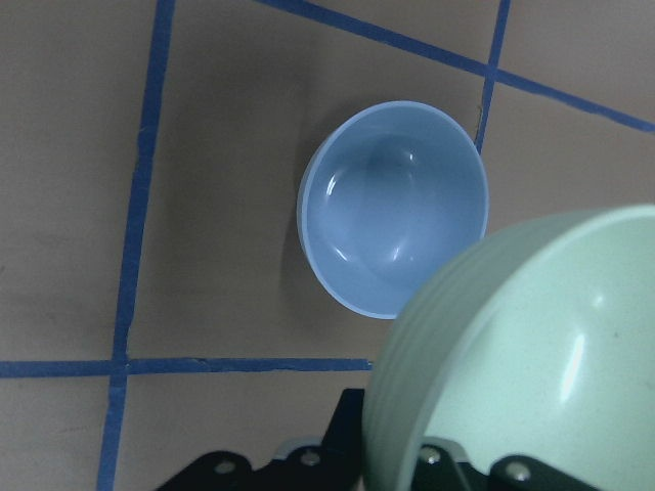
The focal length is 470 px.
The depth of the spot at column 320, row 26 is 12in.
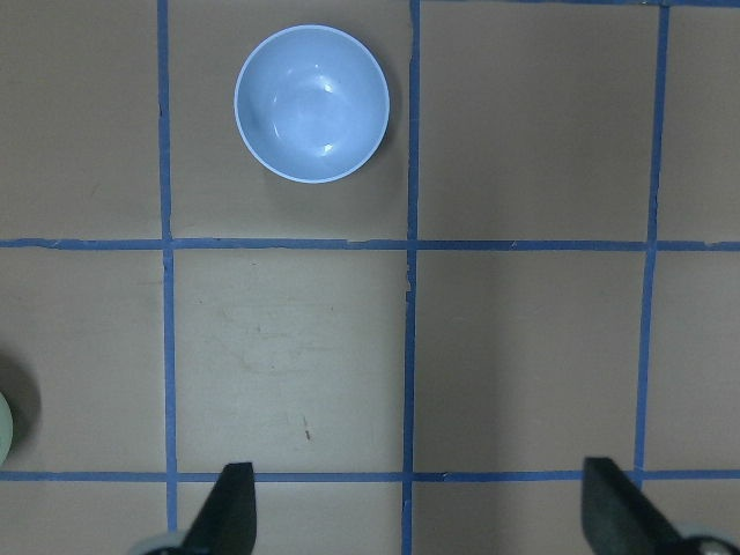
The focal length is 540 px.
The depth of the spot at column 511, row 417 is 22in.
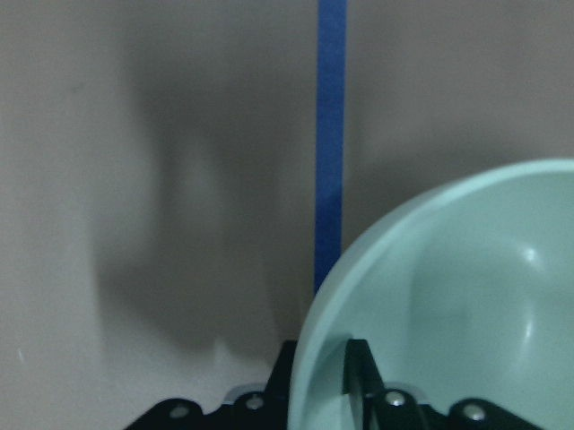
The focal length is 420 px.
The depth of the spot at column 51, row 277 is 6in.
